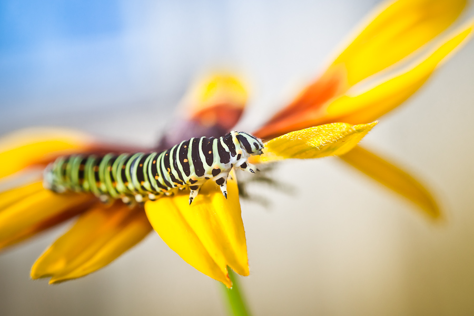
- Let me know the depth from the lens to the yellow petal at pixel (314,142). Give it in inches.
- 2.1 inches
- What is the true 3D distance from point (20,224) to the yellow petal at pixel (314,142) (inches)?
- 2.4 inches
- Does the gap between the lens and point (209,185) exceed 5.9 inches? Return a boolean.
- false
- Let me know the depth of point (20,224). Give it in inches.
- 3.1 inches
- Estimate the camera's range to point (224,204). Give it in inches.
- 2.4 inches
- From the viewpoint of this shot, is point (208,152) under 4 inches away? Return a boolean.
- true
